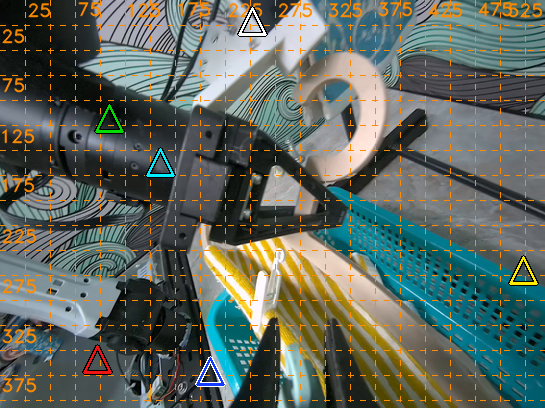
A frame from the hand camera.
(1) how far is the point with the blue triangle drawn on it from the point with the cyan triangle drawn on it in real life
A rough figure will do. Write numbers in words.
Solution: Thirty-eight centimetres
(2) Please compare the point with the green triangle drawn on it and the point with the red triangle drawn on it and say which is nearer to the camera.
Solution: The point with the green triangle drawn on it
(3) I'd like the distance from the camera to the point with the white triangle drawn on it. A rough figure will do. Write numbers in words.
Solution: Twelve centimetres
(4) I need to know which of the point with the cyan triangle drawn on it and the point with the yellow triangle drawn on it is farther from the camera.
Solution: The point with the yellow triangle drawn on it
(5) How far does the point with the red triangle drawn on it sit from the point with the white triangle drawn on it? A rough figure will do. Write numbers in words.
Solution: Sixty-five centimetres
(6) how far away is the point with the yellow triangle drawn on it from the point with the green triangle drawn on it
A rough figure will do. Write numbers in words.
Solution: Forty-five centimetres
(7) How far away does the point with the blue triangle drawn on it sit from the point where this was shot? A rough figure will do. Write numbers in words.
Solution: Thirty-nine centimetres
